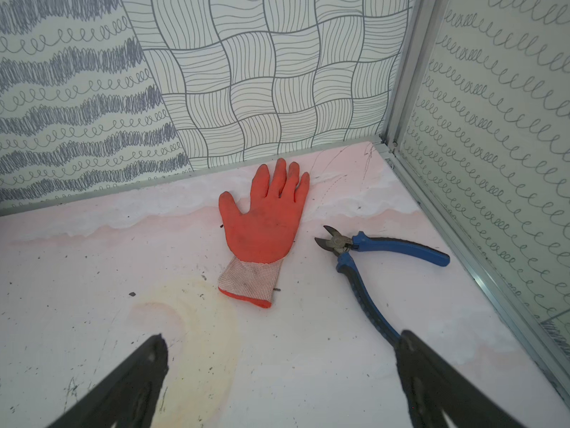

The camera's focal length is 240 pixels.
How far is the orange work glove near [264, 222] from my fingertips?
Something like 23.3 cm.

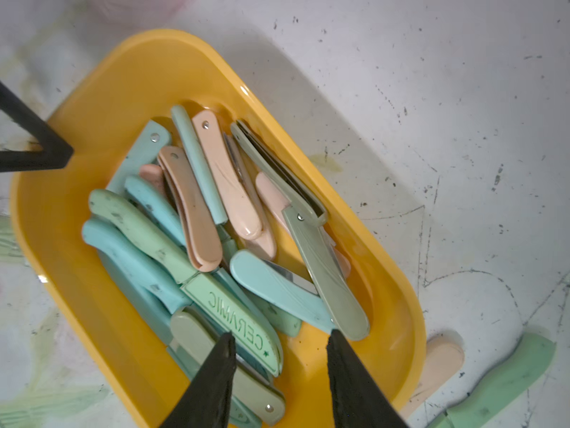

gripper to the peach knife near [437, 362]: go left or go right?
Going by the photo, right.

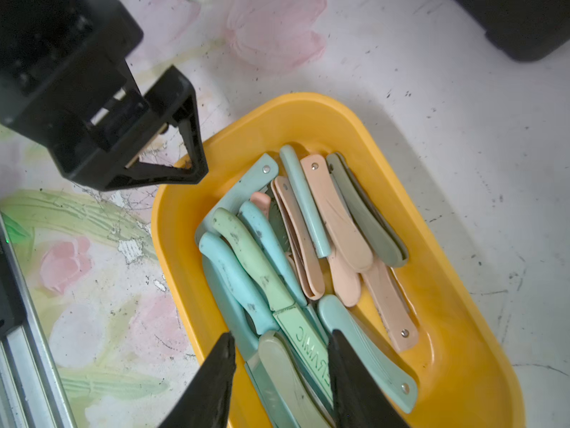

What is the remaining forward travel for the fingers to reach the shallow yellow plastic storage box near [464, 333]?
4.0 cm forward.

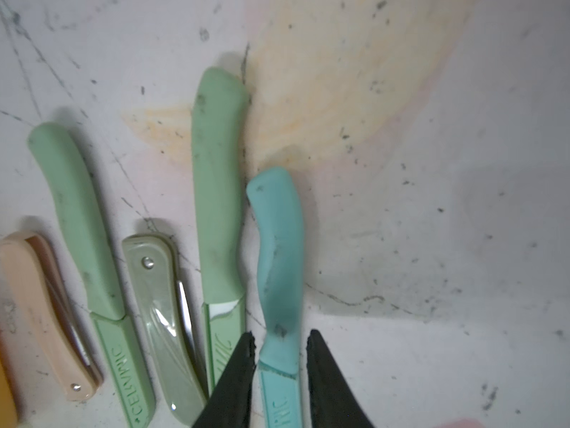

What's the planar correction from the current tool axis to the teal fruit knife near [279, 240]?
Shift it 0.0 cm to the right and 3.9 cm up.

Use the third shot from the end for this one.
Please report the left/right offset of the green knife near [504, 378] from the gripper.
Just about 15.7 cm to the right.

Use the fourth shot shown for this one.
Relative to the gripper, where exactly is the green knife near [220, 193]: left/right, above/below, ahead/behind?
Move the gripper 2.2 cm to the left, 5.3 cm up and 2.0 cm forward.

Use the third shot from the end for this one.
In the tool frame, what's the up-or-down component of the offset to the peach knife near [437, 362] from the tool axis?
Around 7.8 cm down, I think.

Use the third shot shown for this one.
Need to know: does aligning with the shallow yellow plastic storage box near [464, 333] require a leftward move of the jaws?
No

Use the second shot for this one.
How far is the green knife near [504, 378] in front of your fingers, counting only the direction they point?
Approximately 3.9 cm.

